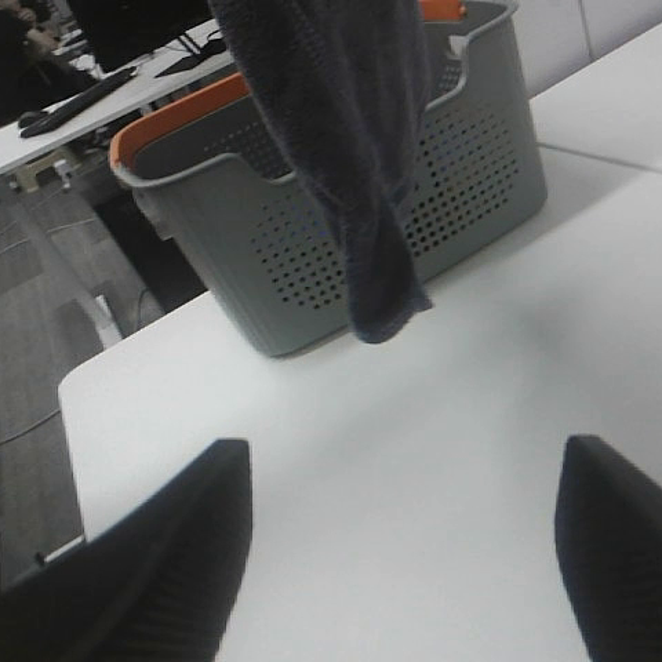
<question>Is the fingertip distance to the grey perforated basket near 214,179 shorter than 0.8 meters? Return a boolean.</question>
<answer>true</answer>
